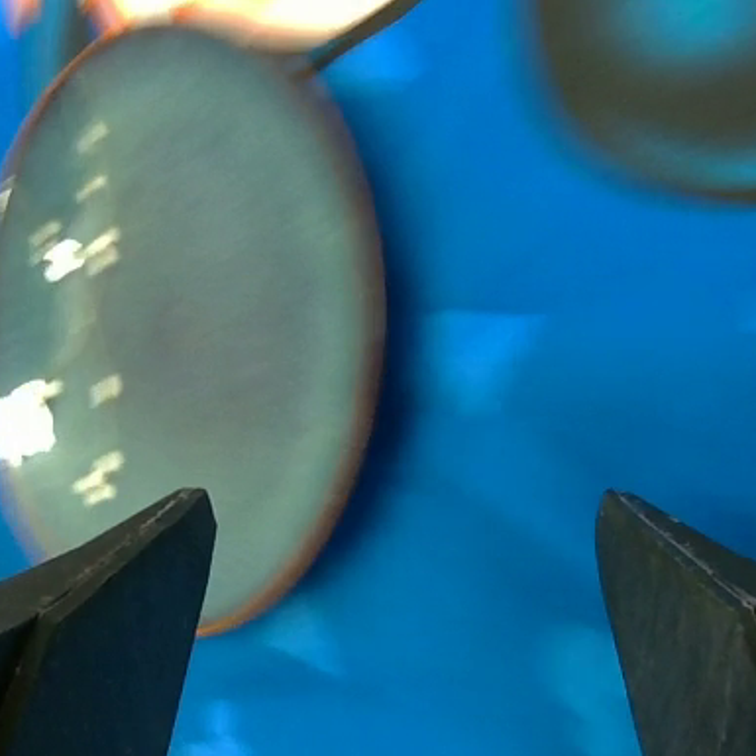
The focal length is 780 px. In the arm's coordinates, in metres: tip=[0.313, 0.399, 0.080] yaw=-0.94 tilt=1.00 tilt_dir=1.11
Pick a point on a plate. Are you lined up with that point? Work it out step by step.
Plate: pixel (171, 321)
Where the gripper would land, going straight down: (556, 473)
Gap right in the picture ≈ -0.152 m
Gap up in the picture ≈ 0.049 m
Picture right, in the arm's axes = (cos(yaw), sin(yaw)) = (cos(-0.94), sin(-0.94)) = (0.590, -0.808)
Picture up, in the arm's axes = (-sin(yaw), cos(yaw)) = (0.808, 0.590)
Move = gap right × picture right + gap up × picture up = -0.152 × (0.590, -0.808) + 0.049 × (0.808, 0.590) = (-0.050, 0.152) m
New position = tip + move = (0.313, 0.399) + (-0.050, 0.152) = (0.263, 0.551) m
Length of the move = √((-0.050)² + 0.152²) = 0.160 m
Lined up (within 0.02 m)? 0.160 ≥ 0.02, so no
